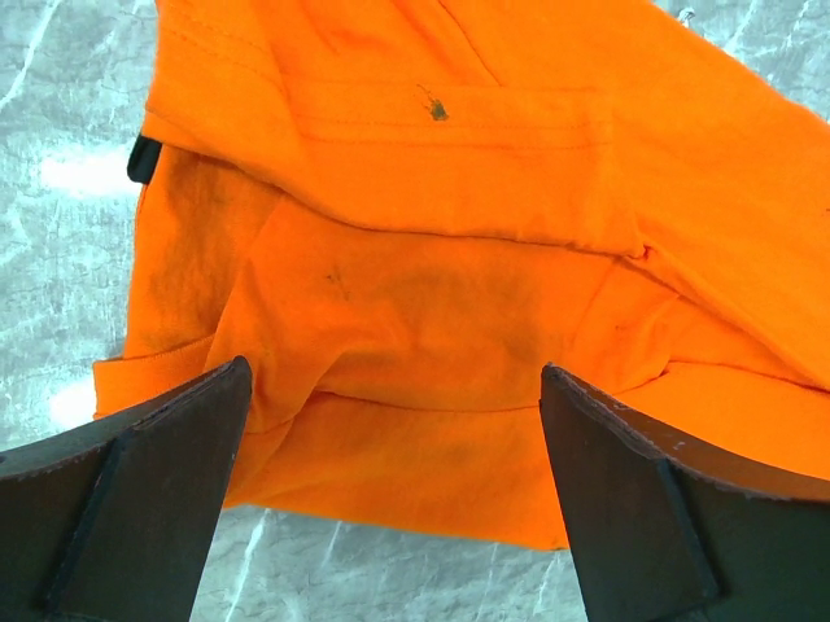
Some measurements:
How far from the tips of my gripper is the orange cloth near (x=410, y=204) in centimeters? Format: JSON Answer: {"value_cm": 6.5}
